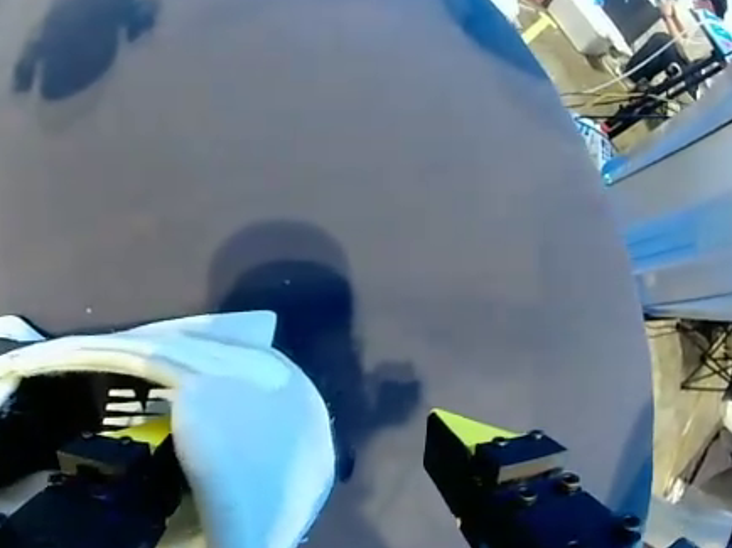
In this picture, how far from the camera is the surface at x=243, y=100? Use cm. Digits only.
18.1

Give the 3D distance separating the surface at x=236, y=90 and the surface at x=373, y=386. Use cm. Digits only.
18.3

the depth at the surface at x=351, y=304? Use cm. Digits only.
17.6

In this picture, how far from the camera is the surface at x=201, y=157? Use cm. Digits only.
17.0

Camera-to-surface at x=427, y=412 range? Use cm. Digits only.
17.6

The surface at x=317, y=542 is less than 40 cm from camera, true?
yes

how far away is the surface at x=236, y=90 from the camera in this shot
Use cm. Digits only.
18.1

